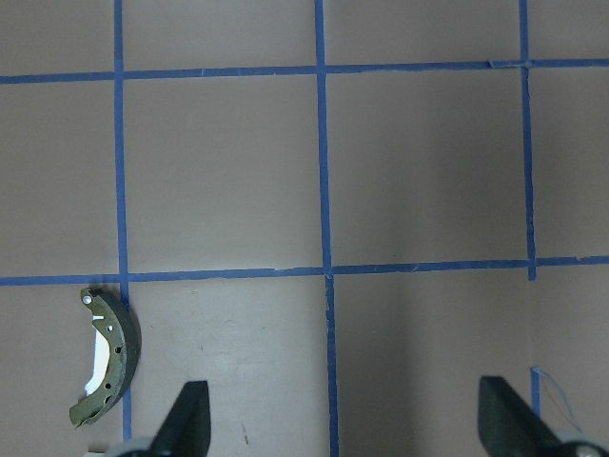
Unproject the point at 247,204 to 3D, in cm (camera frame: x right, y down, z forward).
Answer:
(-7.0, -3.1, 52.0)

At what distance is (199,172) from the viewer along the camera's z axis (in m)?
0.520

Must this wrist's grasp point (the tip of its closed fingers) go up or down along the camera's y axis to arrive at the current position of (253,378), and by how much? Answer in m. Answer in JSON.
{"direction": "down", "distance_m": 0.116}

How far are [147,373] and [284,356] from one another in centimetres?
16.2

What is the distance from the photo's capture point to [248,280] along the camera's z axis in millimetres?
518

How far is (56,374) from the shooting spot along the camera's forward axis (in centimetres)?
51.3

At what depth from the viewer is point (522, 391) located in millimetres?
521

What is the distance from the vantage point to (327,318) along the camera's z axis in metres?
0.519

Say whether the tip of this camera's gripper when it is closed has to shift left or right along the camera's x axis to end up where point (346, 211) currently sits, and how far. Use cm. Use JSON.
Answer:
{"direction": "right", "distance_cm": 3.5}

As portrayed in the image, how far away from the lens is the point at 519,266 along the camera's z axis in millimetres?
524

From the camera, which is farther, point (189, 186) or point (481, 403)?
point (189, 186)

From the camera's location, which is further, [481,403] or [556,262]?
[556,262]

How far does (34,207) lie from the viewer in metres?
0.516

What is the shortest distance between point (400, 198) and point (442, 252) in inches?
3.19

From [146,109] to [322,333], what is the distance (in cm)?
33.5

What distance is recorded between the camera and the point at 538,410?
1.709 ft

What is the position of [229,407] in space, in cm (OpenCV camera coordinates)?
(-9.0, 20.6, 51.5)

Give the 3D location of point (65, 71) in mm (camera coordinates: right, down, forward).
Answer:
(-285, -187, 519)

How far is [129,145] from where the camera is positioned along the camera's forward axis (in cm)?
51.9

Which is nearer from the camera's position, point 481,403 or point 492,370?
point 481,403

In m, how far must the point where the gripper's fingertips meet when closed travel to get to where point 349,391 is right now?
0.383

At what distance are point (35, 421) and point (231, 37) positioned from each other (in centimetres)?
50.5

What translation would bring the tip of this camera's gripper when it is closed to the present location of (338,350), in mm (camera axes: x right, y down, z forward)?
(24, 84, 358)

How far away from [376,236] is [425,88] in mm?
187

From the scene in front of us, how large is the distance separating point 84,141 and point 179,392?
31.5cm
